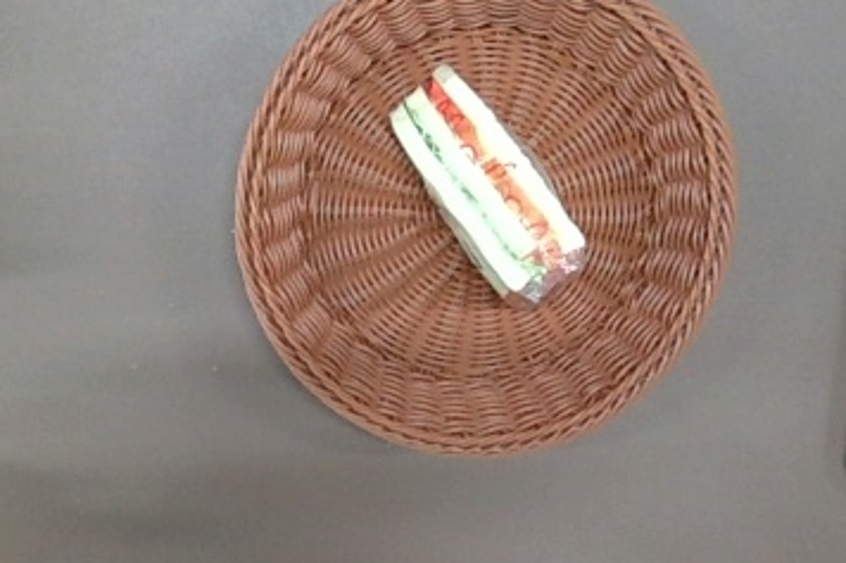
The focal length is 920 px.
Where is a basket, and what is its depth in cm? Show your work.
Position in the image: (376, 312)
Opposite edges: (266, 92), (704, 311)
Span in pixels = √((704 − 266)² + (311 − 92)²) = 490 px
True span ≈ 28.8 cm
Distance = focal length × true span ÷ span in pixels = 920 × 28.8 ÷ 490 = 54.1 cm
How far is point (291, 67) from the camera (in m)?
0.515
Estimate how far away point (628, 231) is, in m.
0.583
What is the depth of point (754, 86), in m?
0.574
